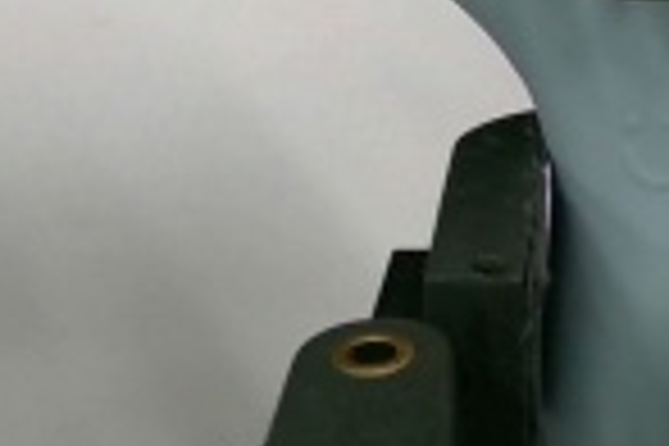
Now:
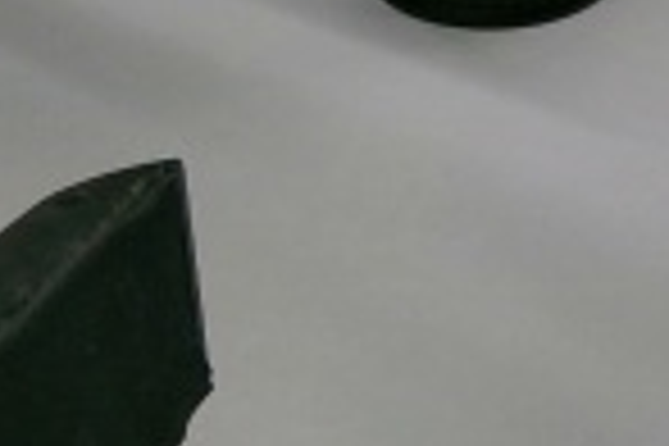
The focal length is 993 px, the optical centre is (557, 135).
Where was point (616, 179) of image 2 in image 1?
out of view
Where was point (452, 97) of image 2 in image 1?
out of view
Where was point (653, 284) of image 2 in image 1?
out of view
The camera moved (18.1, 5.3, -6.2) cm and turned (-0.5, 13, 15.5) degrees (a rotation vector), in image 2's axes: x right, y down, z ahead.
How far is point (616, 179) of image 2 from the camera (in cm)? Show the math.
In image 1: out of view, so can't triangulate
Depth by eye ≈ 24.6 cm
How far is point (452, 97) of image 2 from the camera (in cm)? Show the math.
In image 1: out of view, so can't triangulate
Depth by eye ≈ 27.3 cm
